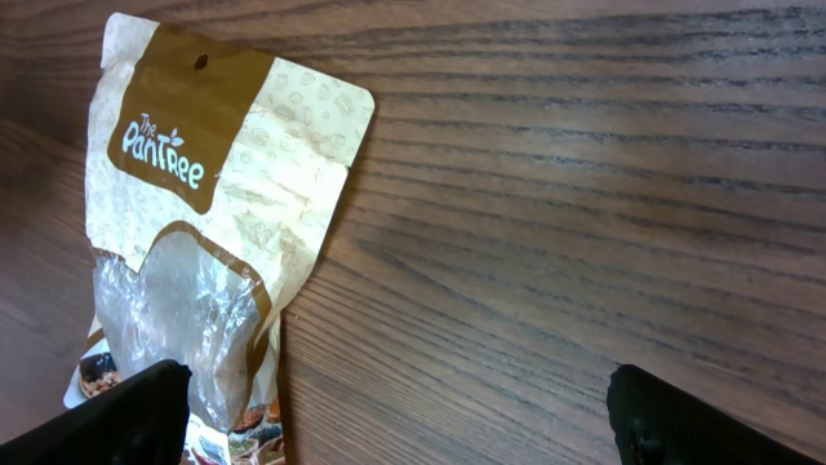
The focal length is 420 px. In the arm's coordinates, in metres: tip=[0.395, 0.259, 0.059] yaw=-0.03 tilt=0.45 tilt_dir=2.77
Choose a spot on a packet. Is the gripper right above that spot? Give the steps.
Packet: at (227, 129)
Spot straight below the gripper: (484, 282)
Error right in the picture: about -0.094 m
Error up in the picture: about 0.052 m
Picture right, in the arm's axes = (cos(yaw), sin(yaw)) = (cos(-0.03), sin(-0.03)) = (1.000, -0.030)
Picture up, in the arm's axes = (-sin(yaw), cos(yaw)) = (0.030, 1.000)
Move = error right * picture right + error up * picture up = -0.094 * (1.000, -0.030) + 0.052 * (0.030, 1.000) = (-0.092, 0.055) m
New position = tip + move = (0.395, 0.259) + (-0.092, 0.055) = (0.303, 0.314) m
Length of the move = sqrt((-0.092)^2 + 0.055^2) = 0.107 m
Lined up (within 0.02 m)? 0.107 >= 0.02, so no
